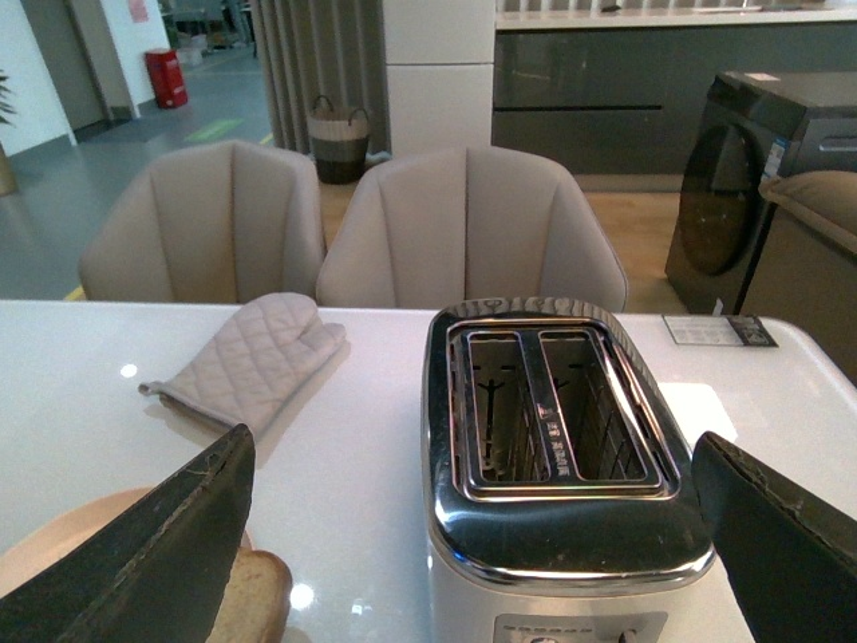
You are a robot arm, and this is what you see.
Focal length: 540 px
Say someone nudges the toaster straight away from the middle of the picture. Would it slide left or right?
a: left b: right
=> b
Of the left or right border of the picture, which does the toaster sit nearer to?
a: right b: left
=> a
